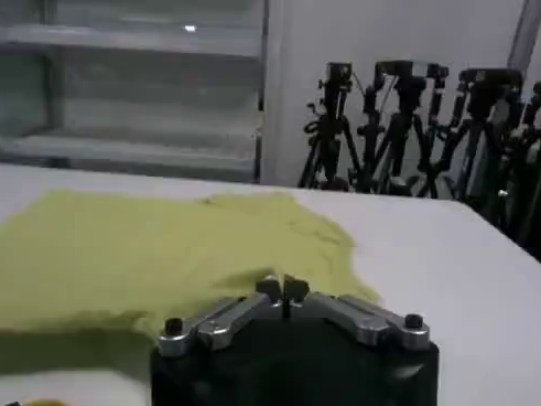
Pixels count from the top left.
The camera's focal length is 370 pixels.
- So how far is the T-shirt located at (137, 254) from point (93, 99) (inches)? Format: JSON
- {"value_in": 53.7}
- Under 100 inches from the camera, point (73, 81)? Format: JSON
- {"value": true}
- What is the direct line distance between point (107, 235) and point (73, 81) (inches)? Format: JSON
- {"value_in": 52.9}
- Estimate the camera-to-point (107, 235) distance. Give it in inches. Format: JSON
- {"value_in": 20.0}
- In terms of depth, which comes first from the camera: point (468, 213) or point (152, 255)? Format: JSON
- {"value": "point (152, 255)"}
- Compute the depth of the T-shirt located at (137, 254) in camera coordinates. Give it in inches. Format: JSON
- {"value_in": 18.4}
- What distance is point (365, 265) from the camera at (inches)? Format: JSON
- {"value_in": 19.2}
